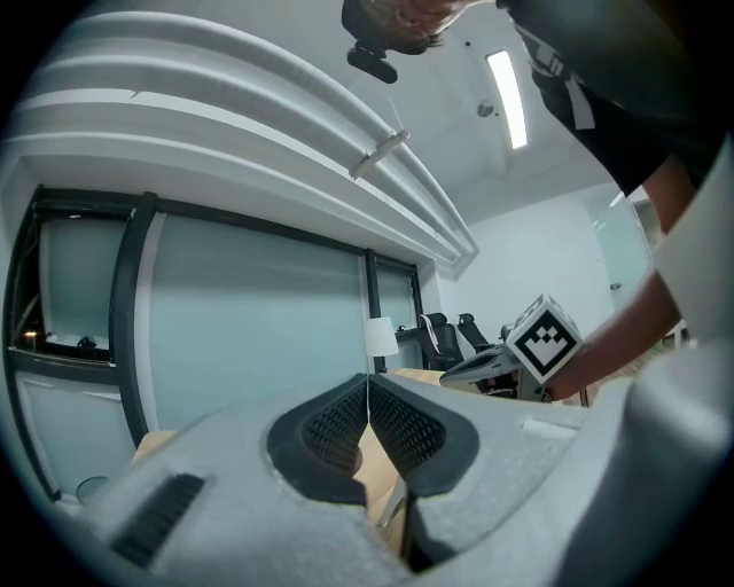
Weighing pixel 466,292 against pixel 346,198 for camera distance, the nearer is pixel 346,198.
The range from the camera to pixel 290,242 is 45.0 inches.
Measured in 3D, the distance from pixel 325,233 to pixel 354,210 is 11.0 inches.
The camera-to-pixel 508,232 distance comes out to 84.9 inches.
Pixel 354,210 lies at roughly 46.9 inches from the camera.
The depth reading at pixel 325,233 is 48.9 inches.
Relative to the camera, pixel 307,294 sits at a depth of 46.6 inches.
